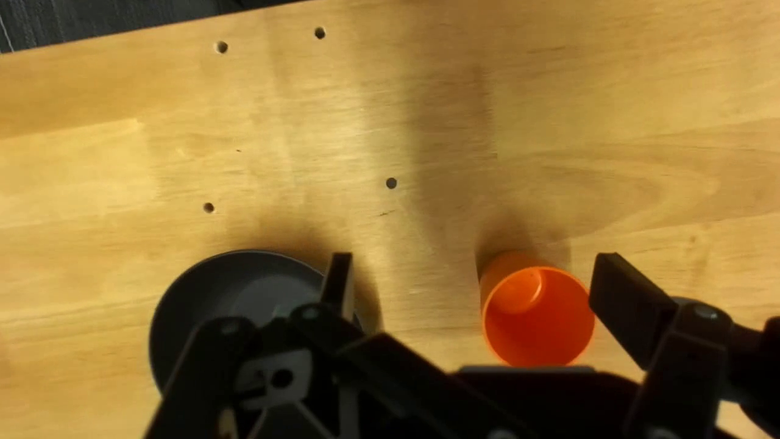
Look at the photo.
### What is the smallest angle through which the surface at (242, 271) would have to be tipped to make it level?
about 59 deg

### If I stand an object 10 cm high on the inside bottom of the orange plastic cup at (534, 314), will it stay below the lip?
no

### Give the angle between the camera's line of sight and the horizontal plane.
about 79 deg

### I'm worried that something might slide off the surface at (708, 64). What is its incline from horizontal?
about 0 deg

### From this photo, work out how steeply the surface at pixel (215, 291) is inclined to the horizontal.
about 61 deg

